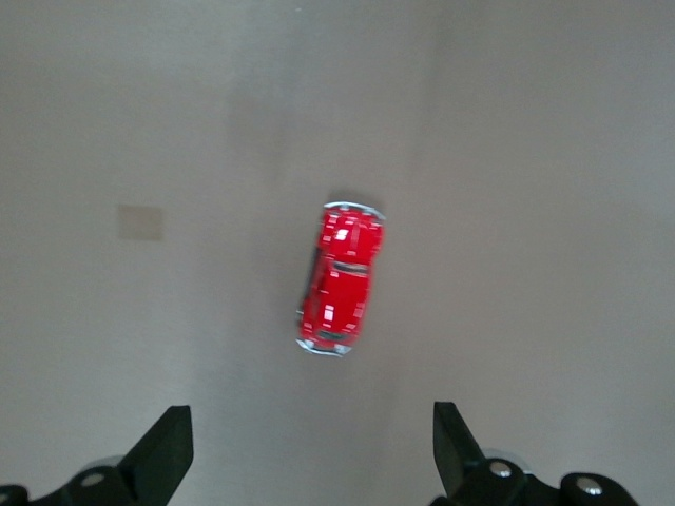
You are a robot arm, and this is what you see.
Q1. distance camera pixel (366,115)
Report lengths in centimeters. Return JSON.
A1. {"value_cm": 29.1}

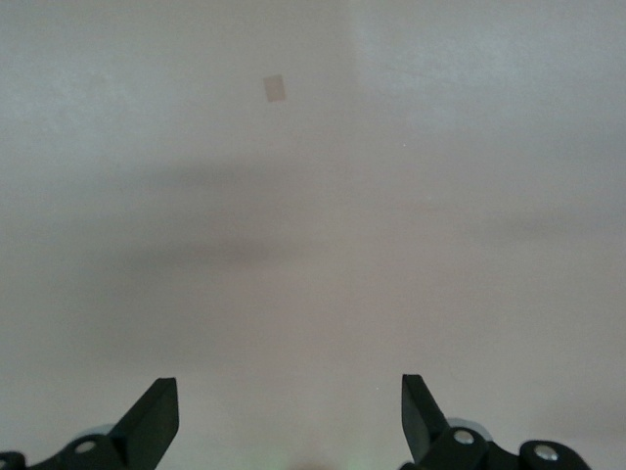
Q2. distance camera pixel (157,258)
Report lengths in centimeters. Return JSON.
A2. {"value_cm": 55.3}

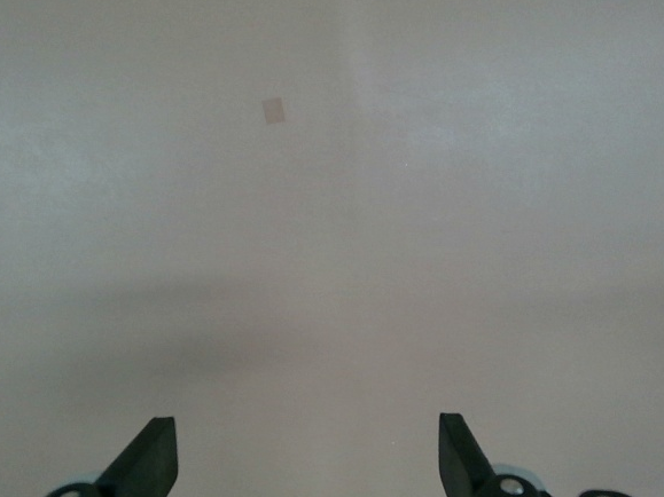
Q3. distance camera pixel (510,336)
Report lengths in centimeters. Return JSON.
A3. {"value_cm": 59.6}

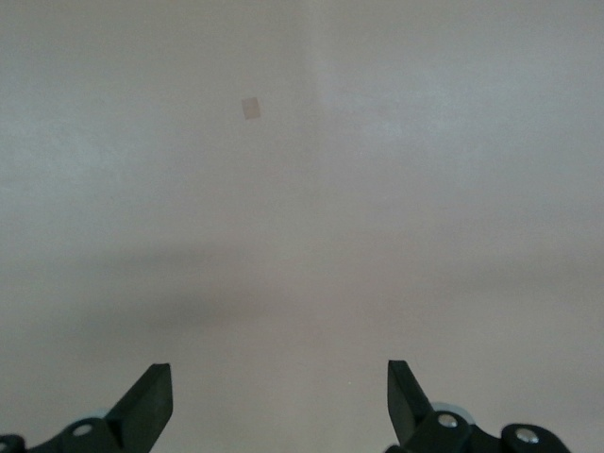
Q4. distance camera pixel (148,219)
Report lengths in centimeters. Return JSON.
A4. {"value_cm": 56.7}

